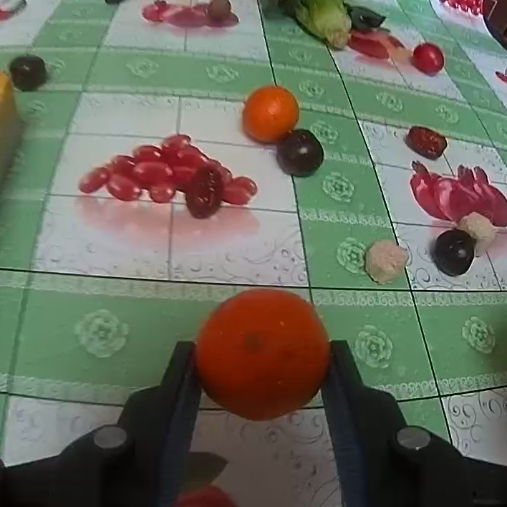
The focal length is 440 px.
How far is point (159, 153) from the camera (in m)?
0.245
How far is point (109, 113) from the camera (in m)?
0.258
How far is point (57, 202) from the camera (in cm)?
21.1
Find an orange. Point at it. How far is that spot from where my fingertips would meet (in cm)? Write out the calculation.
Where the fingertips would meet: pixel (258, 354), depth ≈ 13.1 cm
Orange: pixel (263, 346), depth ≈ 10.1 cm
Forward = object depth - fingertip depth = 10.1 - 13.1 = -3.0 cm
Right of the fingertips ≈ 0.1 cm
Down from the fingertips ≈ -1.0 cm
Straight-line distance = sqrt(forward^2 + right^2 + down^2) = sqrt((-3.0)^2 + 0.1^2 + (-1.0)^2) = 3.2 cm
